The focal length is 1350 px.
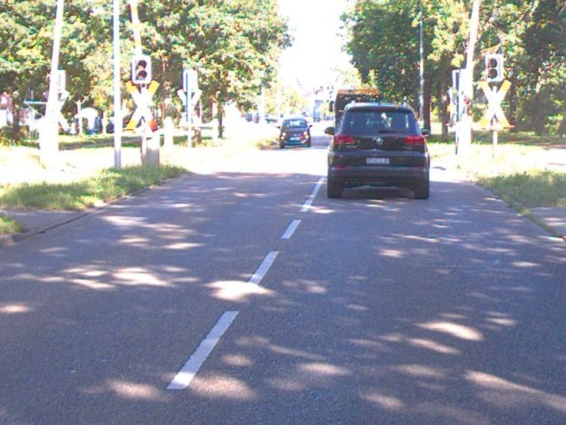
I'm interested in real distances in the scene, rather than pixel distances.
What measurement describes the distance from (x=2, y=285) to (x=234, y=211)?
847 cm

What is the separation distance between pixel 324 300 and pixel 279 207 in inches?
427

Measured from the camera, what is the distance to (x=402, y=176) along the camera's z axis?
23118 mm

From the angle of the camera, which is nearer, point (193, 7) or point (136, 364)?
point (136, 364)

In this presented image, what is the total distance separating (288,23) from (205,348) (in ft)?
155

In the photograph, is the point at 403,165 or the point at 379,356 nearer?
the point at 379,356

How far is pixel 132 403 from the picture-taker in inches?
294

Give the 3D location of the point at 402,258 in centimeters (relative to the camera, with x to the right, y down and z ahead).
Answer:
(128, 47, 1446)

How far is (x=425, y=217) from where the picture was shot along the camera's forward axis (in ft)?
65.4

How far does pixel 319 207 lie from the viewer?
71.6 feet

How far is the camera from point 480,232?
17654 mm

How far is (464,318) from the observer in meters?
10.2

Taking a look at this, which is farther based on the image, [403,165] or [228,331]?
[403,165]

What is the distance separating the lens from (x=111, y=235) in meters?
18.5

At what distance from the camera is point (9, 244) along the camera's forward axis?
17565 mm

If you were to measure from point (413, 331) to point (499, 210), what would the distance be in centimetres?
1202

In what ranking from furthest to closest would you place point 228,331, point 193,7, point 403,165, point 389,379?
point 193,7 > point 403,165 > point 228,331 > point 389,379

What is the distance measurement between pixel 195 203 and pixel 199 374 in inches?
630

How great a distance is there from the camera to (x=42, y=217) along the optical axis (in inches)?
863

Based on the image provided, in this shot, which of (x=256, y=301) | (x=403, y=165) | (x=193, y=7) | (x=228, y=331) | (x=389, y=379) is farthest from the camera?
(x=193, y=7)

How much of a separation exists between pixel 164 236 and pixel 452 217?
4507 mm

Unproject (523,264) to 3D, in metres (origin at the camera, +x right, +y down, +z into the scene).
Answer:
(2.47, 0.52, 13.83)

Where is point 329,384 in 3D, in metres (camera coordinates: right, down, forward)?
(0.28, 0.94, 7.94)
